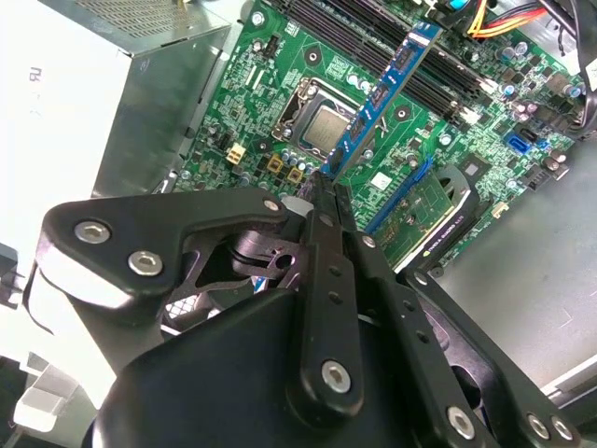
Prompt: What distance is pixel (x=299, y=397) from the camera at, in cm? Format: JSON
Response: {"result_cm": 6.2}

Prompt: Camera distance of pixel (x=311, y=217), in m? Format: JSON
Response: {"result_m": 0.130}

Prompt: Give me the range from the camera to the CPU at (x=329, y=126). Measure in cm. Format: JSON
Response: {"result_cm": 27.1}

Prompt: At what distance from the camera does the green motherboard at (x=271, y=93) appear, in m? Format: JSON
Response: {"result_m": 0.268}

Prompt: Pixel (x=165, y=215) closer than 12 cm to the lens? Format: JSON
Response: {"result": true}

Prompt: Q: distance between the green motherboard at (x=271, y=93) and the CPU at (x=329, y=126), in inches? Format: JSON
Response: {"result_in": 1.9}

